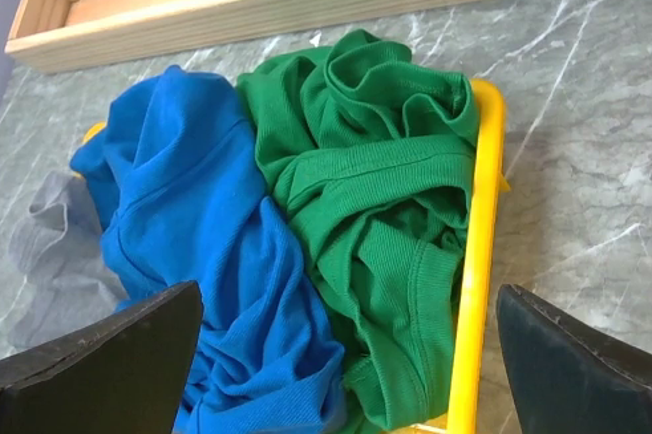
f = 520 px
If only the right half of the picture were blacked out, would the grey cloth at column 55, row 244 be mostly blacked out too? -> No.
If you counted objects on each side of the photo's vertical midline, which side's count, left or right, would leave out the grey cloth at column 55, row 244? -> Right.
